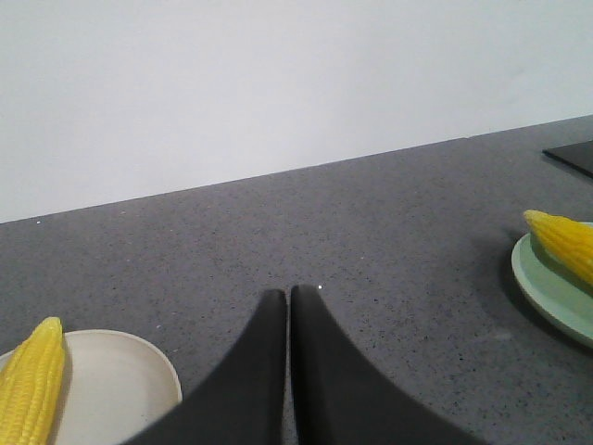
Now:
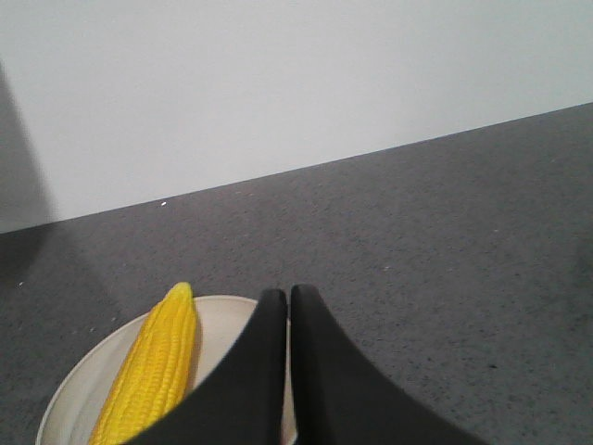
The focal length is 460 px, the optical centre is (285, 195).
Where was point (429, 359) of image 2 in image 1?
hidden
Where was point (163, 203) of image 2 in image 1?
[38, 222]
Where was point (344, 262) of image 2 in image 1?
[225, 290]
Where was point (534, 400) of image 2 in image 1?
hidden
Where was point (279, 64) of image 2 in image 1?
[169, 85]
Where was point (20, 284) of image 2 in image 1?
out of view
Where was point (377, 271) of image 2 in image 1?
[256, 298]
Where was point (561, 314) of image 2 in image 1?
[409, 338]
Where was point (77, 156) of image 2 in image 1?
out of view
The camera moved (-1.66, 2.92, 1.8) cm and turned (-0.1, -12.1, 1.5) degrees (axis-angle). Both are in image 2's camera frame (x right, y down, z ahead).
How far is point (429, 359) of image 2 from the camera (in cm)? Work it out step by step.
In image 1: hidden, so can't triangulate
Depth by eye ≈ 33.7 cm
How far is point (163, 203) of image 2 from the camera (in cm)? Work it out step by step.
In image 1: (38, 222)
Lens distortion: small
With the camera's turn undone = (38, 222) rotated by (0.1, 12.1, -1.5) degrees = (153, 224)
Parallax in y = 224 - 203 = 21 px
Pixels from centre = 224 - 195 = 29 px
Depth = (focal length × move down - pixels from centre × move ahead) / parallax = (460 × 2.92 - 29 × 1.8) / 21 = (1343.2 - 52.2) / 21 = 1291 / 21 = 61.5 cm
